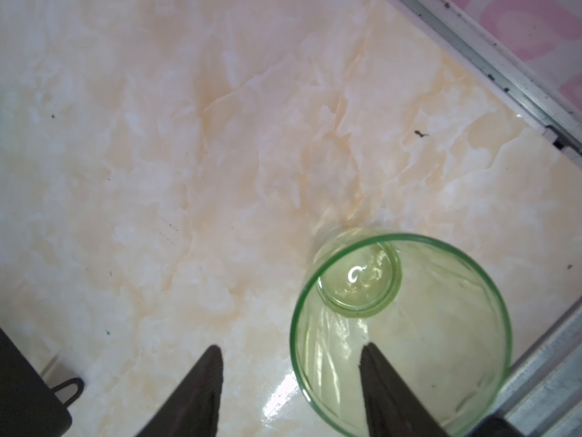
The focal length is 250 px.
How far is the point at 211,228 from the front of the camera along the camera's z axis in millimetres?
190

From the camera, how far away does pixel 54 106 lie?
0.622 ft

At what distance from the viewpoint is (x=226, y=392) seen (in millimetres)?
203

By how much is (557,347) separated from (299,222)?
0.204 metres

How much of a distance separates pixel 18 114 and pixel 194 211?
158 millimetres

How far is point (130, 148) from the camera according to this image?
0.188 m

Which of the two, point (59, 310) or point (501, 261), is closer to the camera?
point (501, 261)

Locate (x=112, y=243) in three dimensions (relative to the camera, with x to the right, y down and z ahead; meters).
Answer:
(-0.145, 0.019, 0.197)

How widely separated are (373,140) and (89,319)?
0.265 m

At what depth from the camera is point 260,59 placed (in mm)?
174

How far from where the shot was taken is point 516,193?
0.170 metres

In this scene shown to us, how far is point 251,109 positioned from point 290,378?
19.7cm

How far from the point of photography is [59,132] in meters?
0.191

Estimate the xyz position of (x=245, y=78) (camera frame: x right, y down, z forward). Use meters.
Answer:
(-0.033, -0.094, 0.176)

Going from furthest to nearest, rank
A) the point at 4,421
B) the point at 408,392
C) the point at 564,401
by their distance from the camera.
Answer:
the point at 564,401
the point at 4,421
the point at 408,392

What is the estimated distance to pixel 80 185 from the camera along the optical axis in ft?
0.638

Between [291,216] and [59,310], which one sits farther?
[59,310]
